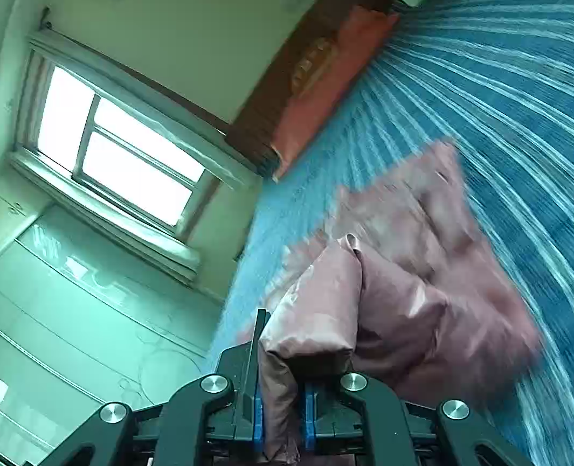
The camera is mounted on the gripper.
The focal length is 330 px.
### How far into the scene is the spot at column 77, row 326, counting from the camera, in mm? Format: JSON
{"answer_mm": 2012}

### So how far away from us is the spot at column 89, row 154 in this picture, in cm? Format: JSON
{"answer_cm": 260.2}

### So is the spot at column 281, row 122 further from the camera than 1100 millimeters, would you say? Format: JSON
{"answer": true}

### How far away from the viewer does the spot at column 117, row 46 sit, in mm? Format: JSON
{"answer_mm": 1899}

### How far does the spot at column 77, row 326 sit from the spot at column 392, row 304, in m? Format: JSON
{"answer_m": 2.551}

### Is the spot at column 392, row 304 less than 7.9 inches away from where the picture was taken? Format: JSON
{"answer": true}

